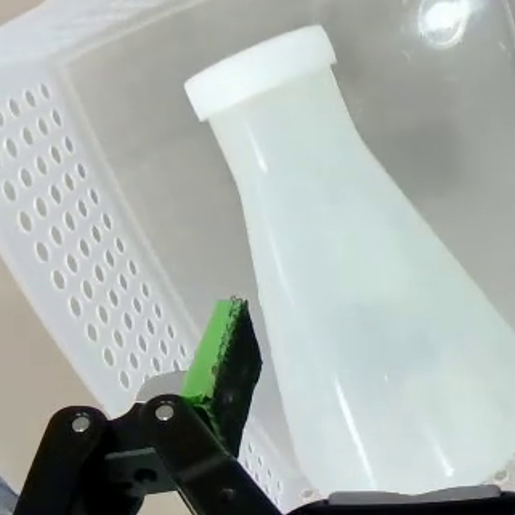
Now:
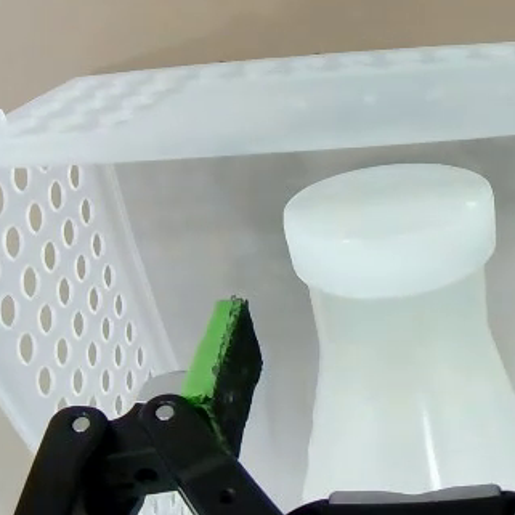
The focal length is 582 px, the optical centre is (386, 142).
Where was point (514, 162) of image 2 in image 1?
[363, 26]
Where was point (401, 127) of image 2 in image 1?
out of view
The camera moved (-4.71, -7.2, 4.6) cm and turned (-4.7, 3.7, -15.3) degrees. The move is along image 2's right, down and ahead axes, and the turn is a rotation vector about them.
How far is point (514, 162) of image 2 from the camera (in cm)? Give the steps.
Same point in image 1: (363, 26)
Lens distortion: small
With the camera's turn undone = (363, 26) rotated by (4.7, -3.7, 15.3) degrees = (363, -32)
Shift in y = -32 - 162 = -194 px
Pixels from centre = -32 - 142 = -174 px
Depth = (focal length * move down - pixels from centre * move ahead) / shift = (582 * (-7.2) - (-174) * 4.6) / (-194) = (-4190.4 - (-800.4)) / (-194) = -3390 / (-194) = 17.5 cm
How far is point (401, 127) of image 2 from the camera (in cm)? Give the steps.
Same point in image 1: out of view, so can't triangulate
Estimated depth ≈ 8.8 cm
